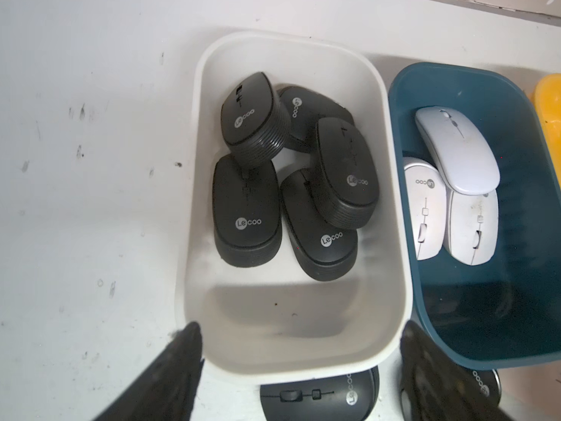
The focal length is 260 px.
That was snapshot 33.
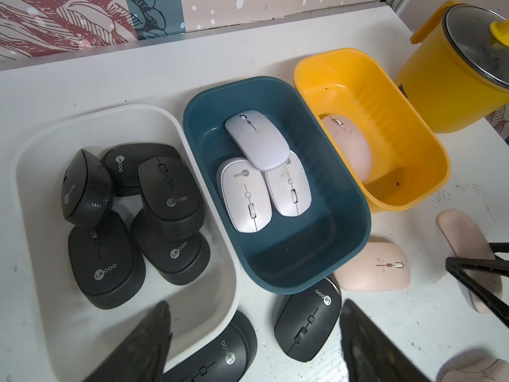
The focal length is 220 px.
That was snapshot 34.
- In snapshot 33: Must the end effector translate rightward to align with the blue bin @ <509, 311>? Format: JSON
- {"result": true}
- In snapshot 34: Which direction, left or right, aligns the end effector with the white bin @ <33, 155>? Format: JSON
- {"result": "left"}
